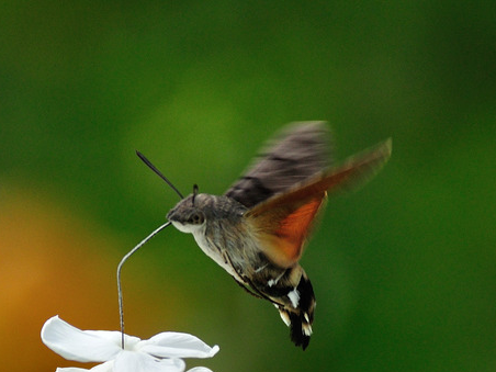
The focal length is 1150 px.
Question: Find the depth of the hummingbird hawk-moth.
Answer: ~21.1 centimetres

